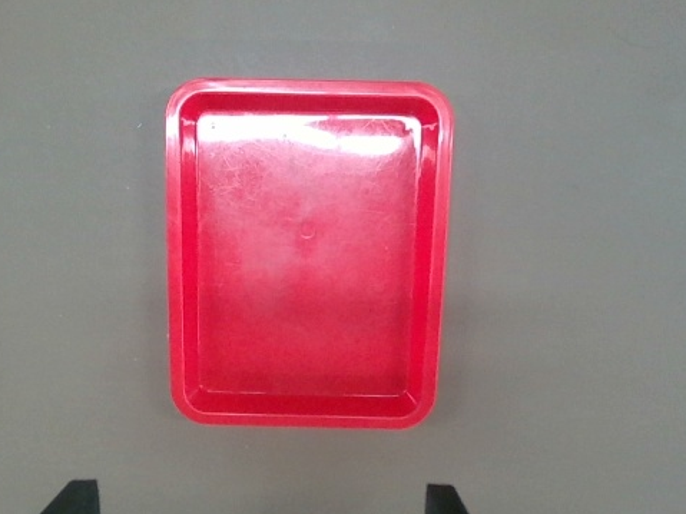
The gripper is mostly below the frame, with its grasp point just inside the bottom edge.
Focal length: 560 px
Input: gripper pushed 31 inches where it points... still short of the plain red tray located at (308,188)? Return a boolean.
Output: False
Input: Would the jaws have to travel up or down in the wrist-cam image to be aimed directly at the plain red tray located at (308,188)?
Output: Up
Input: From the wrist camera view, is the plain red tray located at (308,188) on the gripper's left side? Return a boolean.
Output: False
